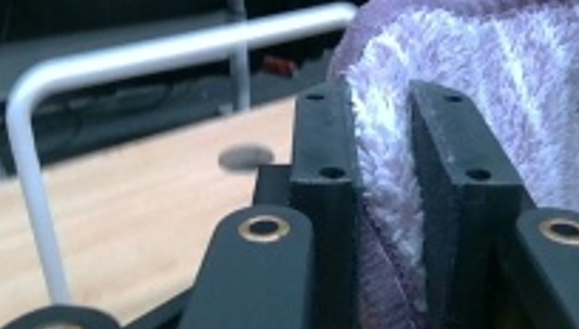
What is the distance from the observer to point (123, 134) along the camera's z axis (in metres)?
1.98

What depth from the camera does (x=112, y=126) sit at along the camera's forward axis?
80.20 inches

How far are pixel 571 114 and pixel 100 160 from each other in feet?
1.54

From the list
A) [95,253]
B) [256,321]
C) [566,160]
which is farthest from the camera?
[95,253]

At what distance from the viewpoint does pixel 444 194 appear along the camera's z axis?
8.0 centimetres

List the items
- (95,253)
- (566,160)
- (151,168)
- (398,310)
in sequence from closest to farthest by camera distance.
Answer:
(398,310) < (566,160) < (95,253) < (151,168)

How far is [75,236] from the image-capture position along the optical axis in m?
0.46

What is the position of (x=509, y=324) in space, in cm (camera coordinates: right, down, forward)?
(2.6, 1.9, 7.4)

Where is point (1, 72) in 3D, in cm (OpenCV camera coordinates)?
(-74.5, -24.2, 161.2)

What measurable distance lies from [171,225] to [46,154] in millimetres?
1548

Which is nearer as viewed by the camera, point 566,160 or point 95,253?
point 566,160

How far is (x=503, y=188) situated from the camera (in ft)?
0.24

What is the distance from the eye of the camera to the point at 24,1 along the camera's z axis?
1.88 meters

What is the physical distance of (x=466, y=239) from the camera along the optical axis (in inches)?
3.02

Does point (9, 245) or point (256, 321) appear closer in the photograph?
point (256, 321)

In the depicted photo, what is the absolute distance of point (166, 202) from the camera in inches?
19.41

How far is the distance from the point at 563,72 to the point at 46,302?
1.140ft

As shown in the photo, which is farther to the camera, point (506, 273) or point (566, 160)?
point (566, 160)

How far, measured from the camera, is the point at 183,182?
0.52 m

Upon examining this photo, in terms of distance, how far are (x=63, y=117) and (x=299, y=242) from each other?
216.5 centimetres

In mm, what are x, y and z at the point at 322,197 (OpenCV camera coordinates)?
(4, 4, 78)

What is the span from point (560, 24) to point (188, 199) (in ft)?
1.25

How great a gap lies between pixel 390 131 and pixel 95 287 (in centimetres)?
34.9
